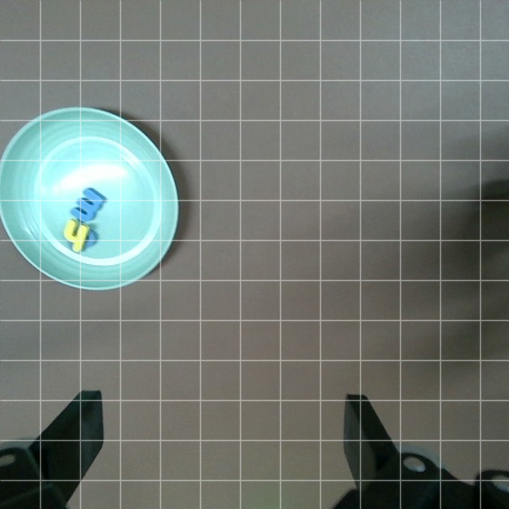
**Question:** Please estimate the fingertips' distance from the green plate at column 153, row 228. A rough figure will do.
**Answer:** 337 millimeters

